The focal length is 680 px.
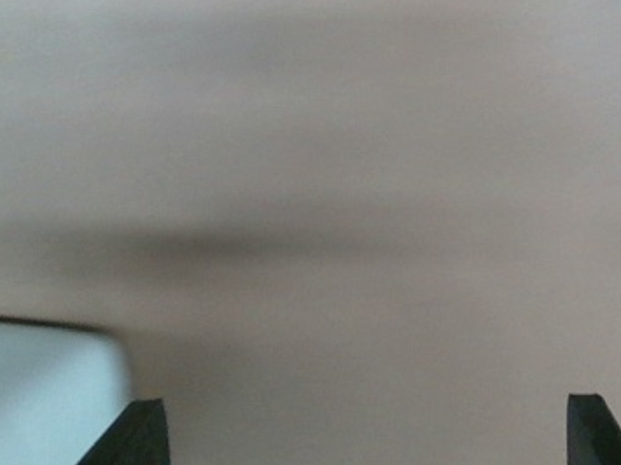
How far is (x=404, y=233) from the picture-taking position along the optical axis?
33.5 centimetres

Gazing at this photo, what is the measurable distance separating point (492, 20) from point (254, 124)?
127 millimetres

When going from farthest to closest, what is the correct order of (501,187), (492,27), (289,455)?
(289,455)
(501,187)
(492,27)

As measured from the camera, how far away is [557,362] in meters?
0.332

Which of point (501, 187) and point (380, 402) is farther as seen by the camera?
point (380, 402)

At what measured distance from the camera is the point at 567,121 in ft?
0.966

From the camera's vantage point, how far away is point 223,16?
0.328m

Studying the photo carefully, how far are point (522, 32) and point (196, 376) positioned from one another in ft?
0.833

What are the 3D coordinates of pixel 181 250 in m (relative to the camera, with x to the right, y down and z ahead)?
(-0.067, 0.009, 0.375)

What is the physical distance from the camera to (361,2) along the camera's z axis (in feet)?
1.002

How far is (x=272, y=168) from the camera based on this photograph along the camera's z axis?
34.5 cm

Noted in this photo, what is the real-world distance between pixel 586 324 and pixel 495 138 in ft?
0.337

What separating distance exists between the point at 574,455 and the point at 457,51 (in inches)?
8.05

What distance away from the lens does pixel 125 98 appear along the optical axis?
35.6cm

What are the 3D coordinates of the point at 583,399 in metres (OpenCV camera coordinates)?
(0.057, 0.035, 0.138)

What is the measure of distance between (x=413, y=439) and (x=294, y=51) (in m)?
0.212

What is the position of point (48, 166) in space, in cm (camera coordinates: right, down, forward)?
(-13.8, -3.6, 38.2)

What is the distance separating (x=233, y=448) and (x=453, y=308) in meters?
0.155

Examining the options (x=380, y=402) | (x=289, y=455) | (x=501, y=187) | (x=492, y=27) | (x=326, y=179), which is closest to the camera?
(x=492, y=27)

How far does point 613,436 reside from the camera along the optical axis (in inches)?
4.89

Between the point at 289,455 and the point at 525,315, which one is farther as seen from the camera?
the point at 289,455

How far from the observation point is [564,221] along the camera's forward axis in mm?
309

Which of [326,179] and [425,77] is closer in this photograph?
[425,77]
